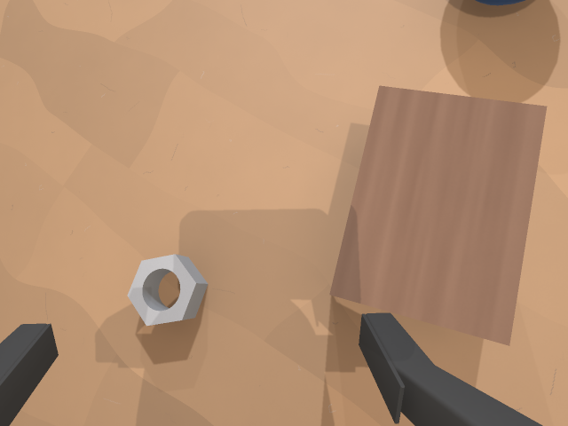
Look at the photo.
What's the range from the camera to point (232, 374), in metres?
0.207 m.

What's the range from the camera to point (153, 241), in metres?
0.232 m.

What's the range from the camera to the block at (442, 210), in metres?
0.145 m.

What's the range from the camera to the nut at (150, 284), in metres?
0.213 m.

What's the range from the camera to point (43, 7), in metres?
0.293 m.

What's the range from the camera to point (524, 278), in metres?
0.199 m.

